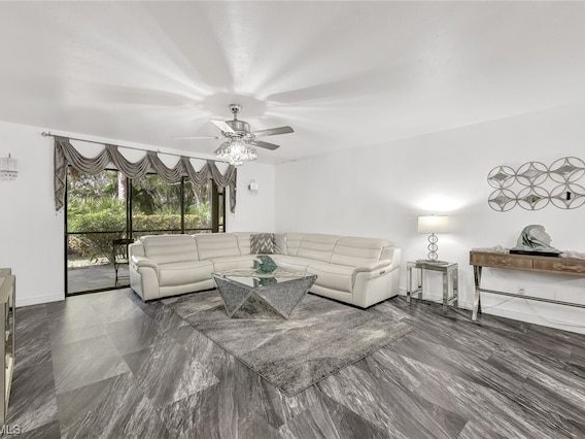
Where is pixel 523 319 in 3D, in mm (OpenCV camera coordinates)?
(2824, 1231, 3578)

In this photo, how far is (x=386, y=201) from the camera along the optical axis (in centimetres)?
487

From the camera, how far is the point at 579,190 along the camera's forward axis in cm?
326

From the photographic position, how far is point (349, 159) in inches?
212

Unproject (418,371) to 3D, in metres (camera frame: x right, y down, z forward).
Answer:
(1.05, 1.27, 2.40)

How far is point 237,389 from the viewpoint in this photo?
2.09m

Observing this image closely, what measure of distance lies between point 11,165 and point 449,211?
606 centimetres

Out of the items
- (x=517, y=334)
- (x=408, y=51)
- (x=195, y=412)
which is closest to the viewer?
(x=195, y=412)

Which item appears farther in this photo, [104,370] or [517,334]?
[517,334]

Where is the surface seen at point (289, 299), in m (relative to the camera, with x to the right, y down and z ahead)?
(-0.04, 0.98, 3.47)

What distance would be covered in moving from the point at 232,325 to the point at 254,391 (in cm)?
124

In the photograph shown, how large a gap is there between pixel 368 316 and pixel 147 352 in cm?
252

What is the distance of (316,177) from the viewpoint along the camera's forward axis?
5.98 meters

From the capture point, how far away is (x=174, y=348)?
106 inches

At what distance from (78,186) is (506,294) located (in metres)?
6.42

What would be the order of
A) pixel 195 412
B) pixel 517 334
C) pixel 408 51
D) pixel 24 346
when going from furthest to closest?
pixel 517 334 > pixel 24 346 > pixel 408 51 > pixel 195 412

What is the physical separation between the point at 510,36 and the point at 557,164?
2.13m

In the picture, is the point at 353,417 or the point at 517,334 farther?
the point at 517,334

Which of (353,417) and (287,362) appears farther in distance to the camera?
(287,362)

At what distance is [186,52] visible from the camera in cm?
212

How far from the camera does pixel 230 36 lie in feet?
6.42

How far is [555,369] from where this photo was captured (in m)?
2.48

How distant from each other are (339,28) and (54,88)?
9.04 feet
